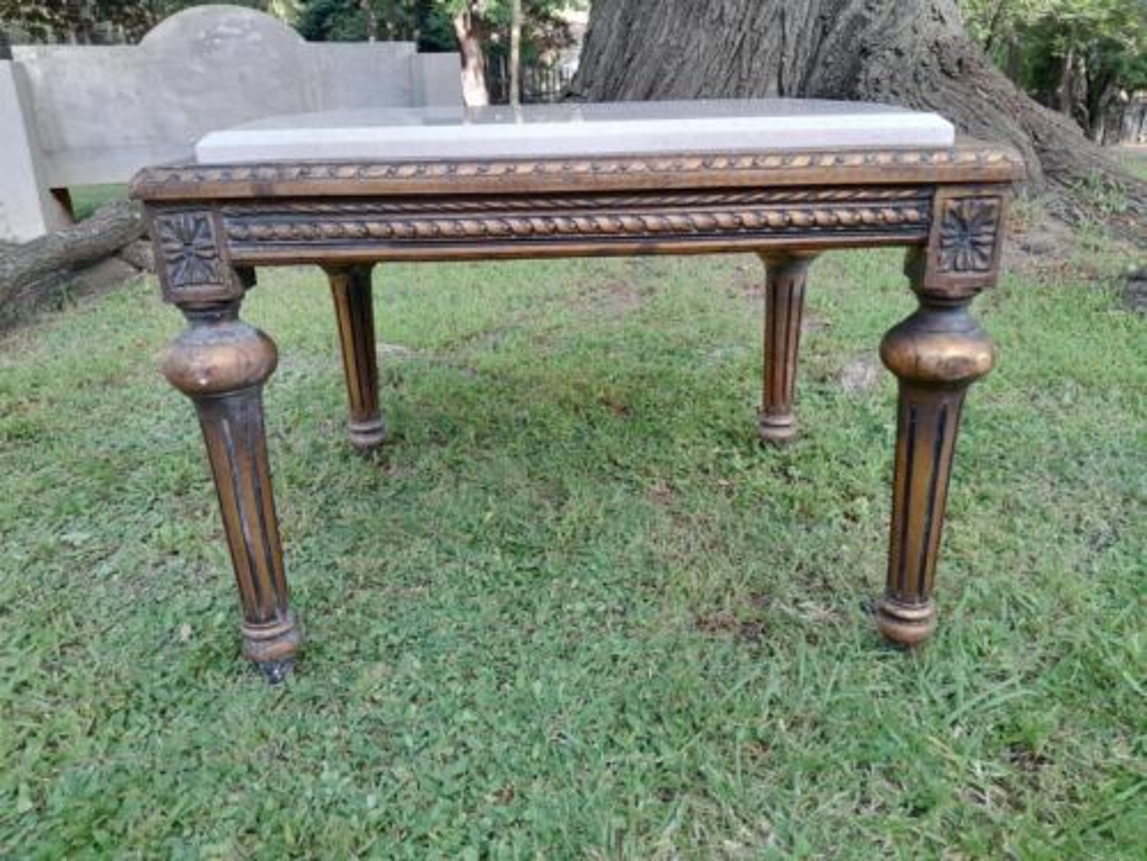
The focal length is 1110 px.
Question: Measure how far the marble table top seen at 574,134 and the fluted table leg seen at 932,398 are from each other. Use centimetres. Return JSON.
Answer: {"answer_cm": 36.7}

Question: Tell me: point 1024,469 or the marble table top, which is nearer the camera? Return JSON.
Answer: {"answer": "marble table top"}

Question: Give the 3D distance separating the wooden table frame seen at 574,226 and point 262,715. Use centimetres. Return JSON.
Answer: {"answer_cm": 50.3}

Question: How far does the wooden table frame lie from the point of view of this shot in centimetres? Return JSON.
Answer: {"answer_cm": 86.7}

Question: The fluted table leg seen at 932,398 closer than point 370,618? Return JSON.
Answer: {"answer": true}

